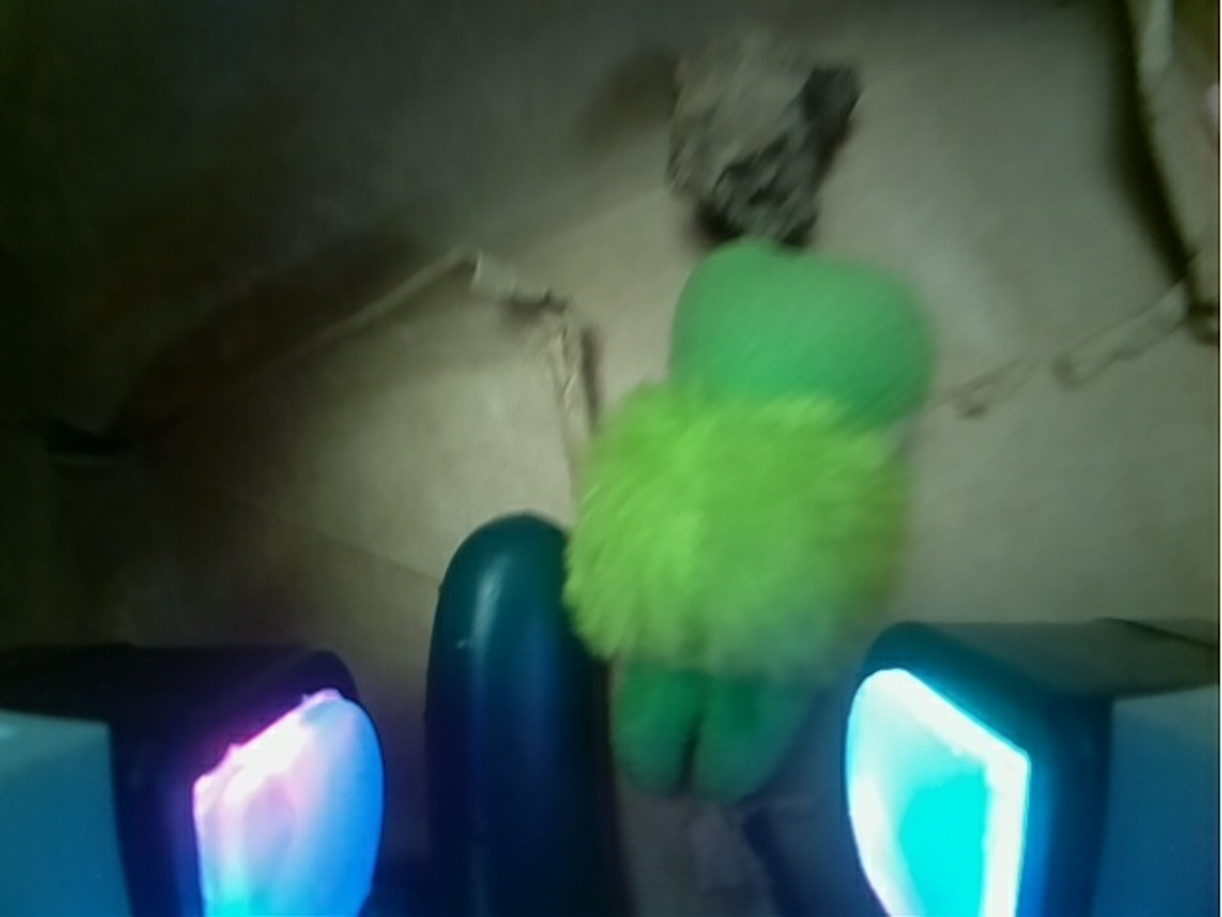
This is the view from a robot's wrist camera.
Width of the plush toy please. Answer in cm.
=> 4.1 centimetres
Tell me how long the plush toy is, end to end. Answer in cm.
=> 7.6 centimetres
